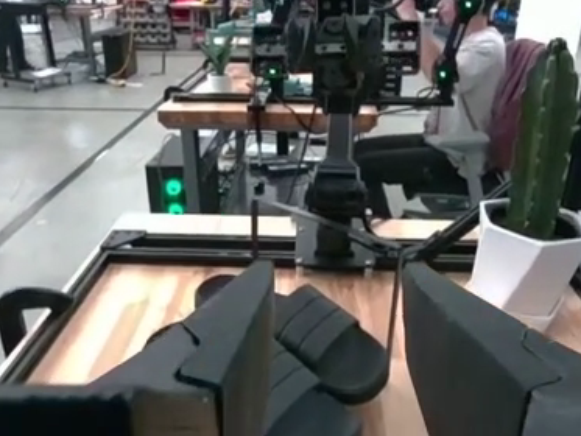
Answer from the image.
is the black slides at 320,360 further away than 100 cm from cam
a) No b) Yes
a)

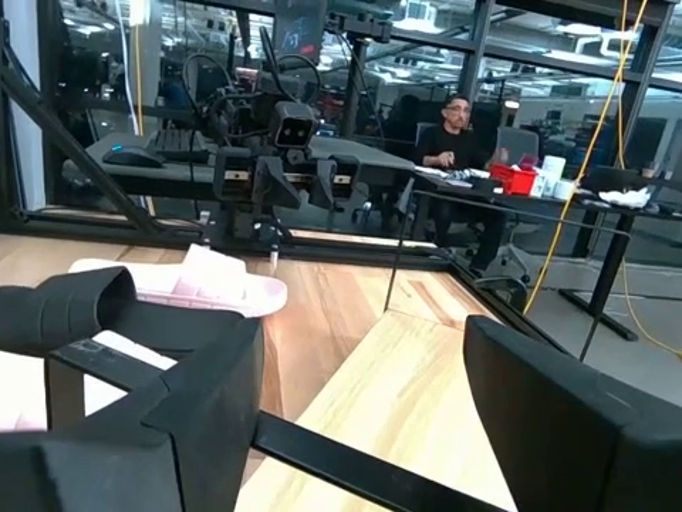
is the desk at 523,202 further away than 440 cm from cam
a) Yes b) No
b)

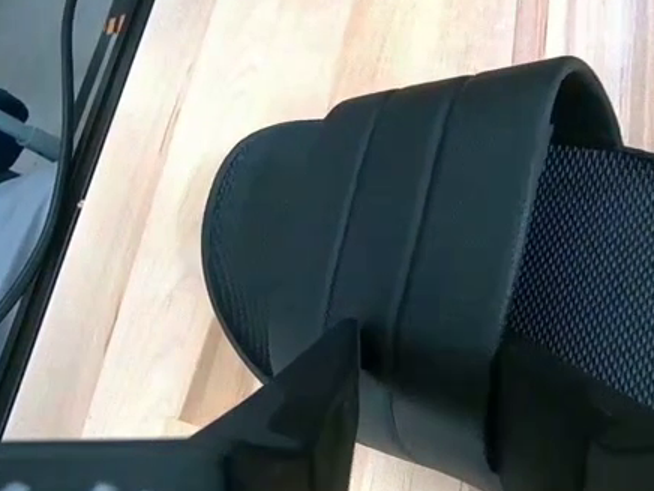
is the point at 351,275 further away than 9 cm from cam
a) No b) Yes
b)

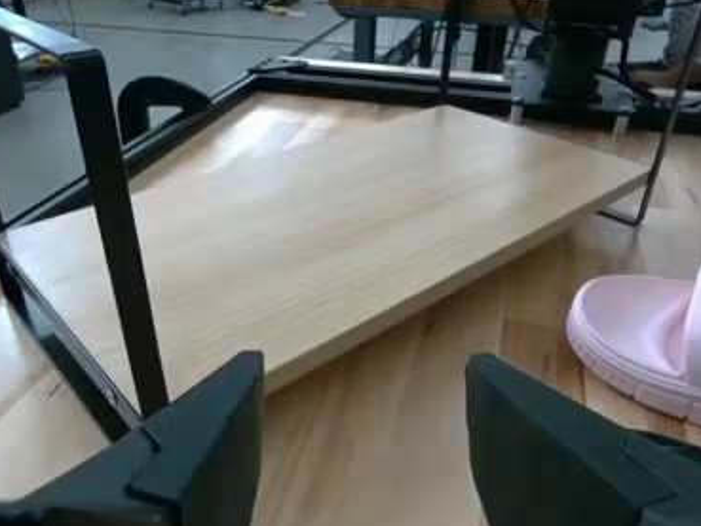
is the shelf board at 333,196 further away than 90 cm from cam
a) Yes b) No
b)

